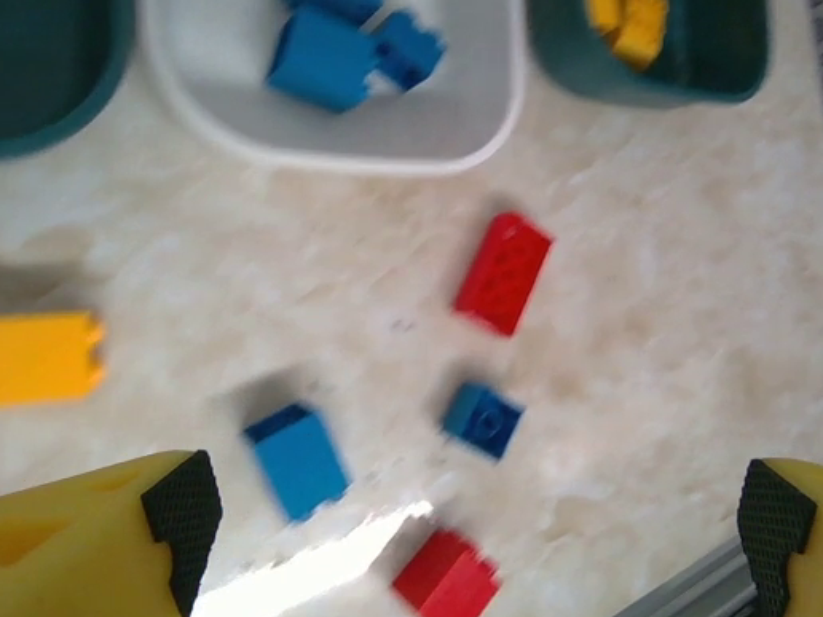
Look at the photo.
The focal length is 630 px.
If you subtract the horizontal image position of the yellow lego @ 32,359 from that of the blue brick @ 291,442, measured from the left edge, is the result positive?
yes
If the arm carries something sideways from the blue brick @ 291,442 to the yellow lego @ 32,359, which direction does it move across the picture, right or left?
left
